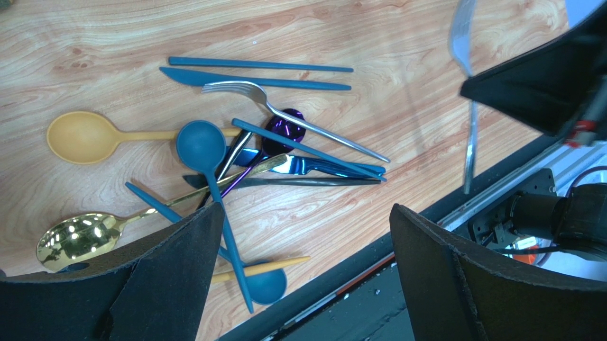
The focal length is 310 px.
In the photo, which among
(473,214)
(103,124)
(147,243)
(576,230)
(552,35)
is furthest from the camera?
(552,35)

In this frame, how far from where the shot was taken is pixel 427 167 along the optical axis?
398 millimetres

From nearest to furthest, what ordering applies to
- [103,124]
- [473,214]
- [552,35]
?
[103,124], [473,214], [552,35]

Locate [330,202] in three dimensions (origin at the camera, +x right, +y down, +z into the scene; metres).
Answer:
(0.025, 0.033, 0.341)

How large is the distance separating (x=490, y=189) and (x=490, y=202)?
0.085 ft

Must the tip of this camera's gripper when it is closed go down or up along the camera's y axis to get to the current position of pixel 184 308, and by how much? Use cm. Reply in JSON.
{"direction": "down", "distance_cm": 2.7}

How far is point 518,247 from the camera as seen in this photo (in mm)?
476

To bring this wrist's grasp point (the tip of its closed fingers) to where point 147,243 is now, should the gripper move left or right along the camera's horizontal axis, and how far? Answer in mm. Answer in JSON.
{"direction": "left", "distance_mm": 48}

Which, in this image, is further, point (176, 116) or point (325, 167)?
point (325, 167)

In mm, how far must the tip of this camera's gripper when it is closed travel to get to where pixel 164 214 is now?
164

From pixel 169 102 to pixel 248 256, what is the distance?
0.162m

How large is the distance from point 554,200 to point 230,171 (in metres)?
0.425

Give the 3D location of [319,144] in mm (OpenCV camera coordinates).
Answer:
(12, -32, 332)

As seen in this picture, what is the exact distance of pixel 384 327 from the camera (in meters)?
0.375

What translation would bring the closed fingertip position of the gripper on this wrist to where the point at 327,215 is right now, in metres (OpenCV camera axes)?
(0.022, 0.028, 0.191)

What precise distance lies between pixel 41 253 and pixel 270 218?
0.594 ft

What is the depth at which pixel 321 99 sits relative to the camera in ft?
1.086

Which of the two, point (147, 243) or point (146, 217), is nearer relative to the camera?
point (147, 243)

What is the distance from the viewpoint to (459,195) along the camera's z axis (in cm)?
43.9

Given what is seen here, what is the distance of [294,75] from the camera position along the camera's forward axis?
0.316 metres

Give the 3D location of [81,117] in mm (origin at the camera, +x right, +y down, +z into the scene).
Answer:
(-175, -44, 236)

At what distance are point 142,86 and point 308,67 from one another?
0.519 feet

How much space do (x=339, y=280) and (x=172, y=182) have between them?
0.219 m

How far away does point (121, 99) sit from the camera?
0.837 ft

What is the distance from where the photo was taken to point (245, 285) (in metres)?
0.274

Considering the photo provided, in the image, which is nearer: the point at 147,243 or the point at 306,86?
the point at 147,243

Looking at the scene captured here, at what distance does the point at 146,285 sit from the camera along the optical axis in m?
0.079
